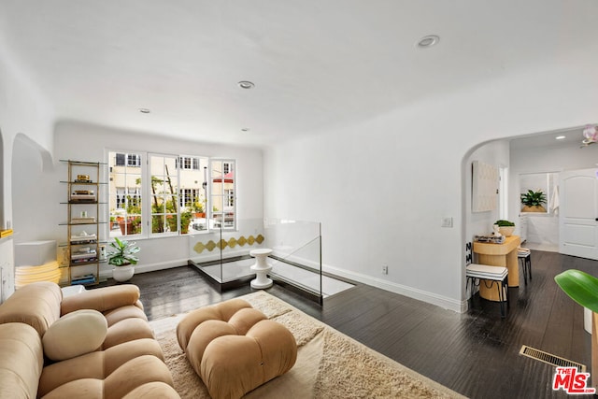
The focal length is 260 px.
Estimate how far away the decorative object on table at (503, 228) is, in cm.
415.2
